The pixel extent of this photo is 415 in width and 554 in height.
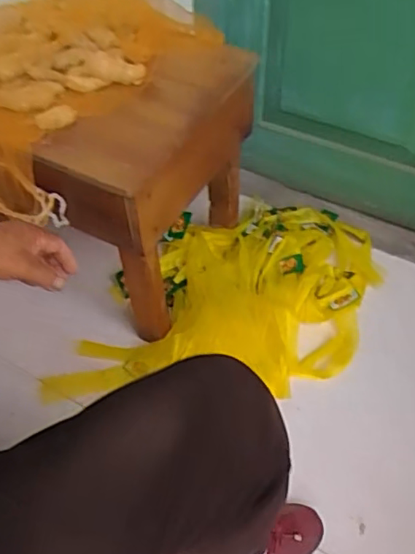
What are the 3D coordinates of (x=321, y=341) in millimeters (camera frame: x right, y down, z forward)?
(206, 119, 1016)

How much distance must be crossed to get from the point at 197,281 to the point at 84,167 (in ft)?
1.297

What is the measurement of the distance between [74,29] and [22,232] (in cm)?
50.6

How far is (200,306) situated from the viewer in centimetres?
103.7

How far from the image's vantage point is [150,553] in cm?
39.0

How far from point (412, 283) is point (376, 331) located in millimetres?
134

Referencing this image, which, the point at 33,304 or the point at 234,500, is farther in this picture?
the point at 33,304

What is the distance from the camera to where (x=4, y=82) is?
2.716ft

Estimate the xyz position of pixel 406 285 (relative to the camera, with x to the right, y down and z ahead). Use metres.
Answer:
(0.393, 0.018, 1.123)

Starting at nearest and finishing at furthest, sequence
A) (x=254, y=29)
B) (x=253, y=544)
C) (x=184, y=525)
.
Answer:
(x=184, y=525) → (x=253, y=544) → (x=254, y=29)

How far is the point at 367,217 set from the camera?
1280mm

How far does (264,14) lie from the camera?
1166mm

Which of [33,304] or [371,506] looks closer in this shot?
[371,506]

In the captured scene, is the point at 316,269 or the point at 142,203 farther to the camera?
the point at 316,269

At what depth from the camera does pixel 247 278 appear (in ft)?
3.461

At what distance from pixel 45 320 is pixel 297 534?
605 mm

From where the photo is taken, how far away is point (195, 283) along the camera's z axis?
106.6 cm

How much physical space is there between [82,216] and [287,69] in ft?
2.029

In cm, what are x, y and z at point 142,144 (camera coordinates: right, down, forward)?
(-8.5, -17.0, 76.1)

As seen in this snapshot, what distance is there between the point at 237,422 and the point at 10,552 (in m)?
0.185

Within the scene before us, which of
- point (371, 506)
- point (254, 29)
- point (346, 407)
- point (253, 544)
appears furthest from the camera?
point (254, 29)

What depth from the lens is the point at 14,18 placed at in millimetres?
966

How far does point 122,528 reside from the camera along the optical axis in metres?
0.391
